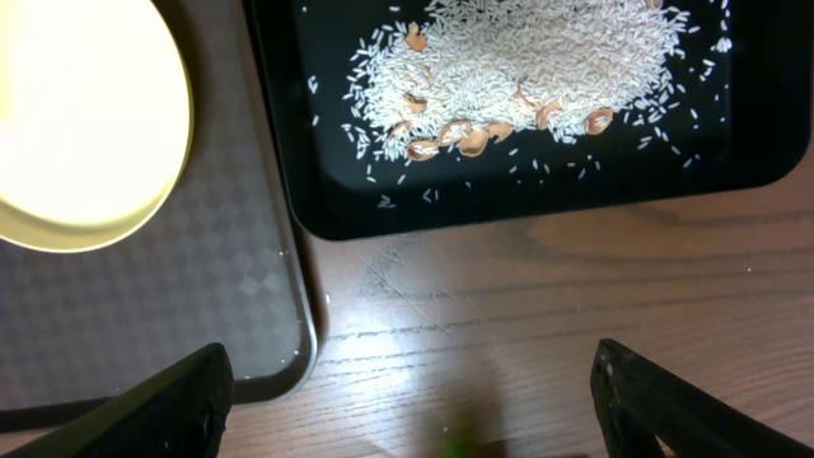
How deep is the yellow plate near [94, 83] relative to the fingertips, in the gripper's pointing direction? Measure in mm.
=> 202 millimeters forward.
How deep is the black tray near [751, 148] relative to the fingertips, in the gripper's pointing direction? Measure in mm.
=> 170 millimeters forward.
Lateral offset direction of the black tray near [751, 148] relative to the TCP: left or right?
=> Should be right.
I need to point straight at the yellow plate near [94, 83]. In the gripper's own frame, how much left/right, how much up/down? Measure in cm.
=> You'd move 19.9 centimeters to the left and 4.6 centimeters up.
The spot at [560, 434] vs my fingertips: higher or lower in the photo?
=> In the photo, the spot at [560, 434] appears lower than the fingertips.
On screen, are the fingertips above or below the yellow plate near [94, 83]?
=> In the photo, the fingertips are below the yellow plate near [94, 83].
